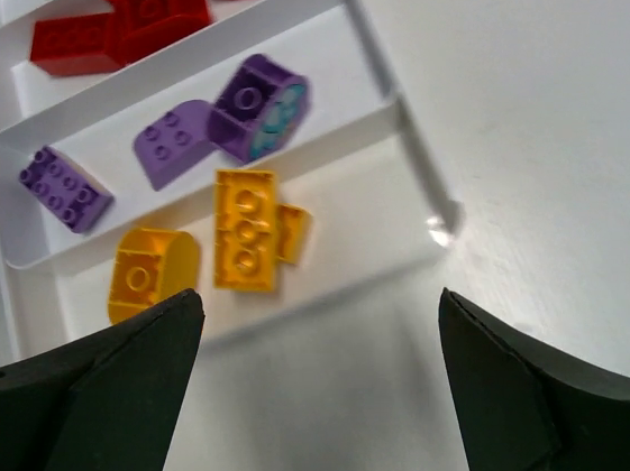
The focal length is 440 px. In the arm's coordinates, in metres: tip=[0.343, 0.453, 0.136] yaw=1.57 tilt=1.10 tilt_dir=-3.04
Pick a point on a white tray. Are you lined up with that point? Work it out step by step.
White tray: pixel (356, 166)
Going straight down, the gripper lands at: (364, 319)
Gap right in the picture ≈ -0.004 m
Gap up in the picture ≈ 0.094 m
Picture right, in the arm's axes = (cos(yaw), sin(yaw)) = (cos(1.57), sin(1.57)) = (0.001, 1.000)
Picture up, in the arm's axes = (-sin(yaw), cos(yaw)) = (-1.000, 0.001)
Move = gap right × picture right + gap up × picture up = -0.004 × (0.001, 1.000) + 0.094 × (-1.000, 0.001) = (-0.094, -0.004) m
Target = tip + move = (0.343, 0.453) + (-0.094, -0.004) = (0.249, 0.449) m
Length of the move = √((-0.094)² + (-0.004)²) = 0.094 m
Lined up (within 0.02 m)? 0.094 ≥ 0.02, so no
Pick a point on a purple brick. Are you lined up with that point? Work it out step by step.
Purple brick: pixel (174, 144)
Going straight down, the gripper lands at: (364, 319)
Gap right in the picture ≈ -0.118 m
Gap up in the picture ≈ 0.109 m
Picture right, in the arm's axes = (cos(yaw), sin(yaw)) = (cos(1.57), sin(1.57)) = (0.001, 1.000)
Picture up, in the arm's axes = (-sin(yaw), cos(yaw)) = (-1.000, 0.001)
Move = gap right × picture right + gap up × picture up = -0.118 × (0.001, 1.000) + 0.109 × (-1.000, 0.001) = (-0.109, -0.118) m
Target = tip + move = (0.343, 0.453) + (-0.109, -0.118) = (0.234, 0.335) m
Length of the move = √((-0.109)² + (-0.118)²) = 0.161 m
Lined up (within 0.02 m)? 0.161 ≥ 0.02, so no
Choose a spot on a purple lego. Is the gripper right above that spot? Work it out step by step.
Purple lego: pixel (64, 188)
Going straight down, the gripper lands at: (364, 319)
Gap right in the picture ≈ -0.198 m
Gap up in the picture ≈ 0.084 m
Picture right, in the arm's axes = (cos(yaw), sin(yaw)) = (cos(1.57), sin(1.57)) = (0.001, 1.000)
Picture up, in the arm's axes = (-sin(yaw), cos(yaw)) = (-1.000, 0.001)
Move = gap right × picture right + gap up × picture up = -0.198 × (0.001, 1.000) + 0.084 × (-1.000, 0.001) = (-0.084, -0.198) m
Target = tip + move = (0.343, 0.453) + (-0.084, -0.198) = (0.259, 0.255) m
Length of the move = √((-0.084)² + (-0.198)²) = 0.215 m
Lined up (within 0.02 m)? 0.215 ≥ 0.02, so no
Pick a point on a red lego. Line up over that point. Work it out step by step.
Red lego: pixel (70, 46)
Going straight down, the gripper lands at: (364, 319)
Gap right in the picture ≈ -0.204 m
Gap up in the picture ≈ 0.188 m
Picture right, in the arm's axes = (cos(yaw), sin(yaw)) = (cos(1.57), sin(1.57)) = (0.001, 1.000)
Picture up, in the arm's axes = (-sin(yaw), cos(yaw)) = (-1.000, 0.001)
Move = gap right × picture right + gap up × picture up = -0.204 × (0.001, 1.000) + 0.188 × (-1.000, 0.001) = (-0.188, -0.204) m
Target = tip + move = (0.343, 0.453) + (-0.188, -0.204) = (0.155, 0.249) m
Length of the move = √((-0.188)² + (-0.204)²) = 0.277 m
Lined up before the move (within 0.02 m)? 0.277 ≥ 0.02, so no
